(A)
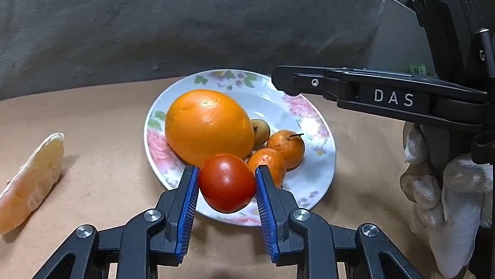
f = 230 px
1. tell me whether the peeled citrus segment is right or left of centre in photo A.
left
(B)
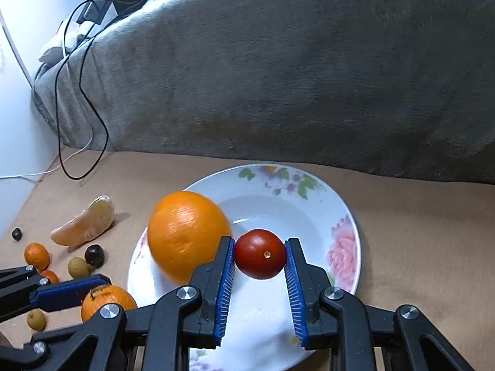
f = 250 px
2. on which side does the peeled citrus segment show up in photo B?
left
